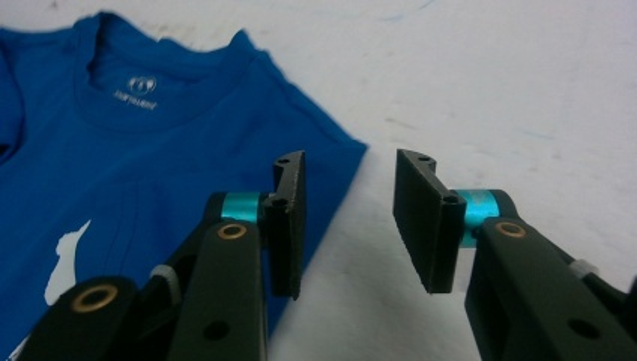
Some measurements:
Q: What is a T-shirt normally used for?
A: It is worn as clothing on the upper body.
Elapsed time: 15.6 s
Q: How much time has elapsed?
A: 15.6 seconds have elapsed.
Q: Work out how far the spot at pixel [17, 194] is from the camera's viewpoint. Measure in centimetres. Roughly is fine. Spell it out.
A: sixteen centimetres
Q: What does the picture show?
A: A black two-jawed gripper is held open over a piece of clothing lying on a pale surface.
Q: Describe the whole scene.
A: A blue T-shirt with a white printed shape lies on the left side of a whitish surface. Two black gripper jaws with shiny teal bands reach in from the bottom, one over the shirt and the other over the bare surface. The right side of the surface is mostly empty, with a few faint marks.
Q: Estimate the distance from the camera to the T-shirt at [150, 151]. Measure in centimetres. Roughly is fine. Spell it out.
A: sixteen centimetres
